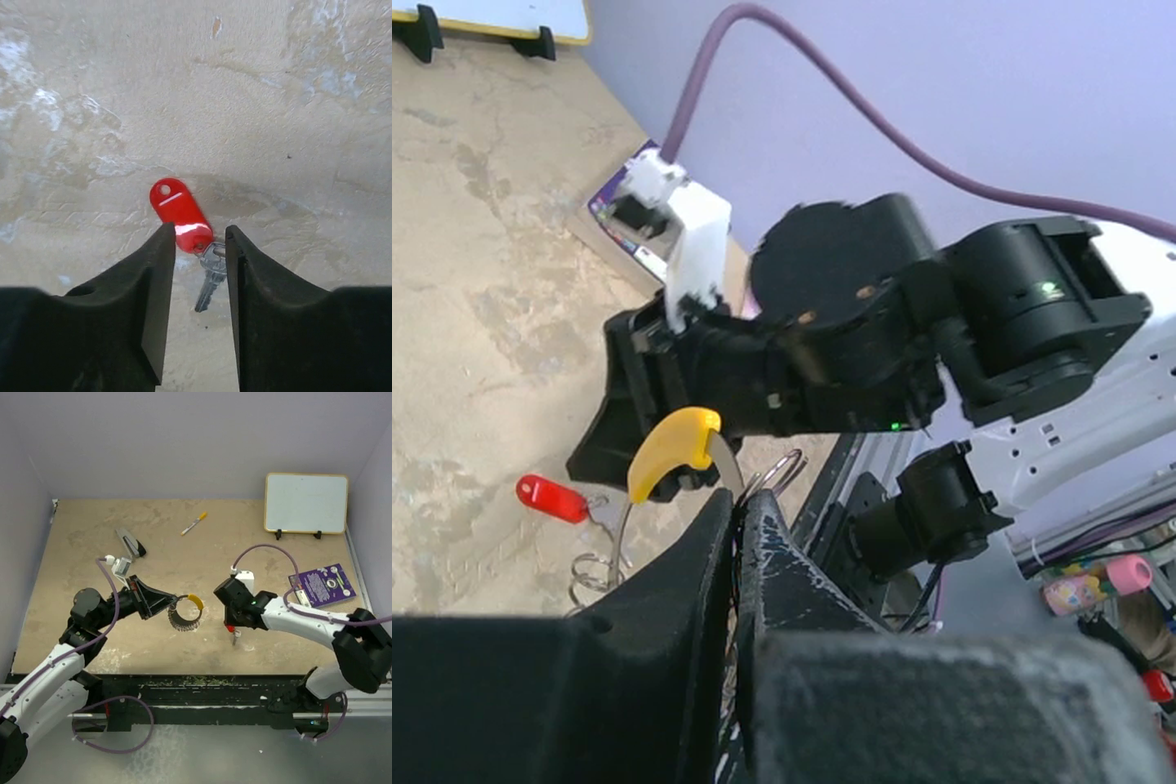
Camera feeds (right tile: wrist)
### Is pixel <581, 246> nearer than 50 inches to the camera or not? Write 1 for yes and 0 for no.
1

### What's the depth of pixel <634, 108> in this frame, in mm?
Pixel <634, 108> sits about 788 millimeters away.

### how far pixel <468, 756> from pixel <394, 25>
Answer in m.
The distance is about 0.641 meters.

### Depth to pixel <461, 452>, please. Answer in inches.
Somewhere near 14.3 inches.

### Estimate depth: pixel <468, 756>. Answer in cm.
The camera is 2.8 centimeters from pixel <468, 756>.

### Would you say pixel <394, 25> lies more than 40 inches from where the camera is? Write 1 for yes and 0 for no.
0

